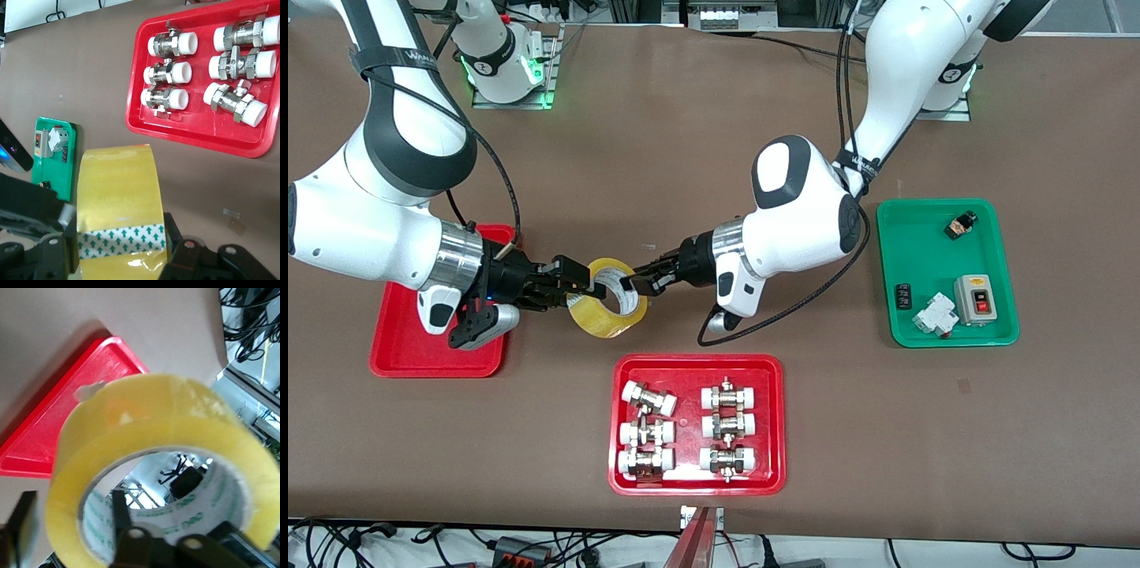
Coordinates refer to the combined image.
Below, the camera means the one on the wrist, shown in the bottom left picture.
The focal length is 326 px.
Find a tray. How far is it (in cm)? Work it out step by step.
Location: (51, 432)
Endpoints: (10, 476), (127, 348)
Size in pixels = sqrt((127 - 10)^2 + (476 - 348)^2) = 173 px
True size ≈ 33.0 cm
Distance from the camera = focal length * true size / size in pixels = 326 * 33.0 / 173 = 62.2 cm
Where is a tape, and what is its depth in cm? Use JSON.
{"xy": [160, 424], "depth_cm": 15.8}
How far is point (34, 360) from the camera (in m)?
0.53
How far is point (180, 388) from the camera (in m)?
0.18
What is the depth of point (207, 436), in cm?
16.0
